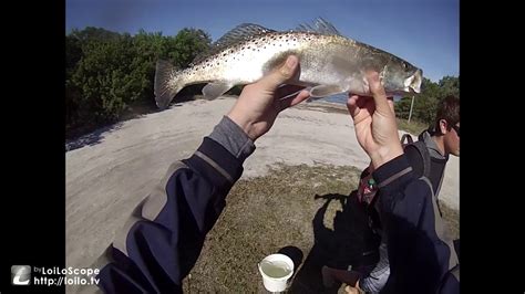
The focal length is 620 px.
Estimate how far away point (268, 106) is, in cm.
125.5
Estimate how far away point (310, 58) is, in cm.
124.0
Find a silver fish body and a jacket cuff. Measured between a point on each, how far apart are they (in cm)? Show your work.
Silver fish body: pixel (273, 49), depth ≈ 124.0 cm
Jacket cuff: pixel (216, 164), depth ≈ 111.3 cm
Difference across the image ≈ 24.8 cm
Depth difference = 124.0 - 111.3 = 12.7 cm
Straight-line distance = √(difference across the image² + depth difference²) = √(24.8² + 12.7²) = 27.9 cm
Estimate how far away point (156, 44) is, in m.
1.29
